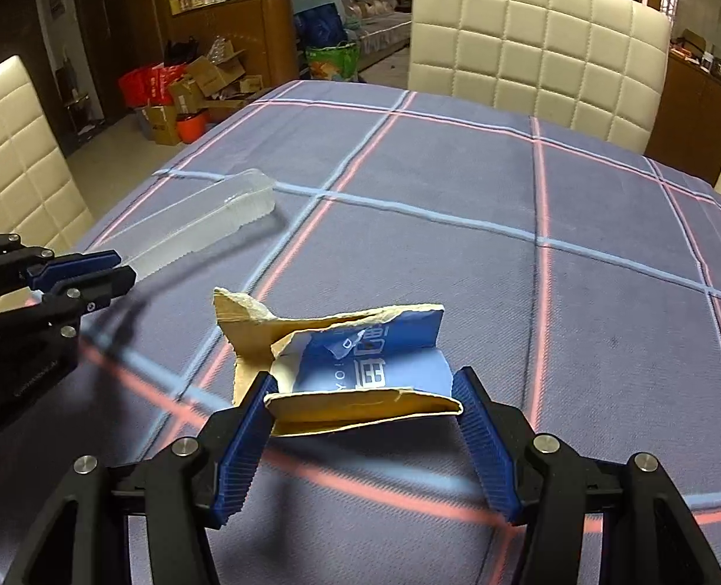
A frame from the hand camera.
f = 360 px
1. Of the point at 647,184 and the point at 552,316, which is a longer way from the camera?
the point at 647,184
2. Would you say the point at 576,286 or the point at 629,509 is farther from the camera?
the point at 576,286
3. Find which of the point at 553,355 and the point at 552,247 lies farther from the camera.
the point at 552,247
4. Depth of the point at 117,140 from the viewer? Roughly is fine.
226cm
5. Tell me how far it is between the point at 552,247 and the point at 629,509. Roughly is fine.
19cm
6. How far apart, point to point, are the point at 553,355 and the desk at pixel 571,295? Roughly is fine.
5cm
7. depth of the desk at pixel 571,295
Roughly is fine.
18cm
